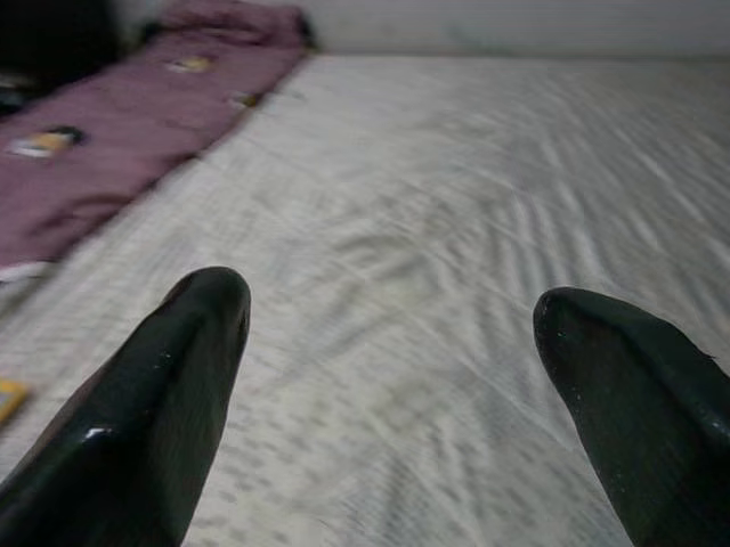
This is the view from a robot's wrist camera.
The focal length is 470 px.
Estimate the camera's range to the mattress at (457, 205). Reply in plain English.
59.9 centimeters or so.

in the picture how much farther away point (689, 182) is than point (504, 382)
Reply in plain English.
Estimated 27.1 centimeters.

Determine whether point (107, 248) is positioned at a distance of less than 100 centimeters from the camera. (Y/N)
Y.

How far apart are the mattress at (457, 205) and point (553, 320) in real space, point to point? Reply in plain English.
Best guess: 52.0 centimeters.

Please compute the straight-line distance between point (339, 431) and point (689, 182). Reply in plain English.
It's about 60.8 centimeters.

Going by depth from the camera, is point (549, 320) the nearer one relative to point (221, 137)? (Y/N)
Y.

How far back from the lens is point (339, 431)? Reply in plain English.
34.1 centimeters from the camera.

